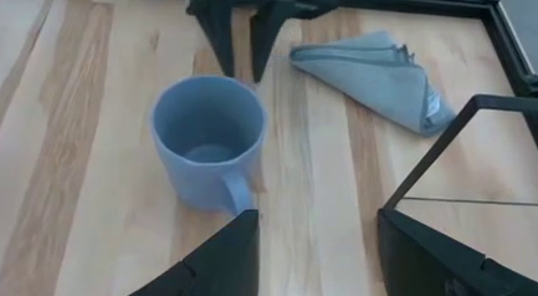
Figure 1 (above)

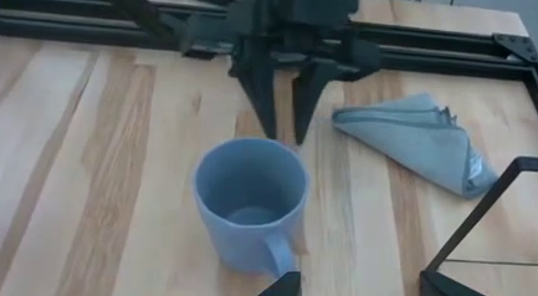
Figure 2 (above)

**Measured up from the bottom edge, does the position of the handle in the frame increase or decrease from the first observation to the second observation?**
decrease

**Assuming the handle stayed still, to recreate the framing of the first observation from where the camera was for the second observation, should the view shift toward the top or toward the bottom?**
toward the bottom

